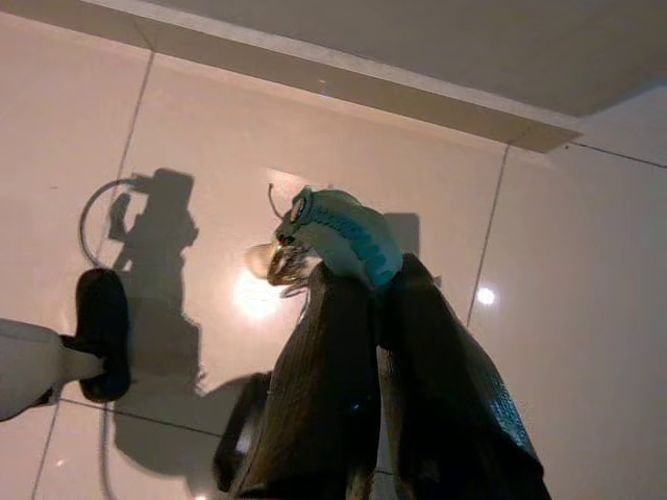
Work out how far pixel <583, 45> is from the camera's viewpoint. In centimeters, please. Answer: 41.7 cm
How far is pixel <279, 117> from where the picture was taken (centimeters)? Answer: 65.0 cm
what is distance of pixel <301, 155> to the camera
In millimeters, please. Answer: 651 mm
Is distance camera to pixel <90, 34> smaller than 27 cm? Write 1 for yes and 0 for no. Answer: 0
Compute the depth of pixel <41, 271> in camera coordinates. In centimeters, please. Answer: 63.9 cm
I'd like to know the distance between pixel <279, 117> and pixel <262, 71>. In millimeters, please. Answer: 70 mm
